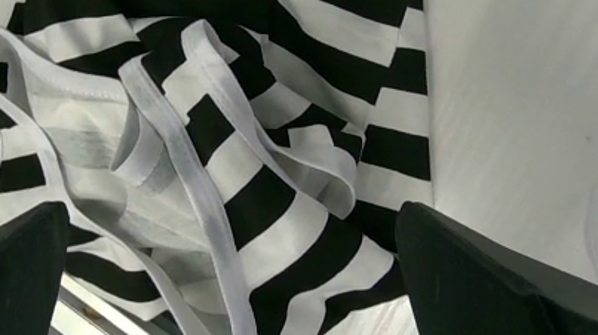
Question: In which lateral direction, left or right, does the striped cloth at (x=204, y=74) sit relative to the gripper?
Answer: Looks like left.

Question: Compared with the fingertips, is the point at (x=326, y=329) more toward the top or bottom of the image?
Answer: The point at (x=326, y=329) is closer to the bottom edge than the fingertips.

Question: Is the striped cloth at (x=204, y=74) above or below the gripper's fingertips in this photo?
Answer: The striped cloth at (x=204, y=74) appears above the gripper's fingertips in the photo.

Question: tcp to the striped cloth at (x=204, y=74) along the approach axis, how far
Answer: The striped cloth at (x=204, y=74) is 9.8 cm ahead.

